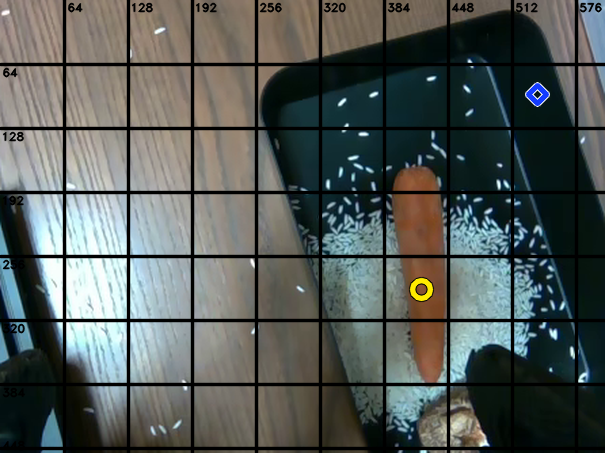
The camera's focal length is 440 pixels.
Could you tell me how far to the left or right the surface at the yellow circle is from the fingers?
Right by 97 millimeters.

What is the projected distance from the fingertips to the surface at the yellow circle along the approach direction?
149 millimeters.

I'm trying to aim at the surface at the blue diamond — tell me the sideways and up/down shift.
Right by 175 millimeters / up by 19 millimeters.

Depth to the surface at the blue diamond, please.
277 millimeters.

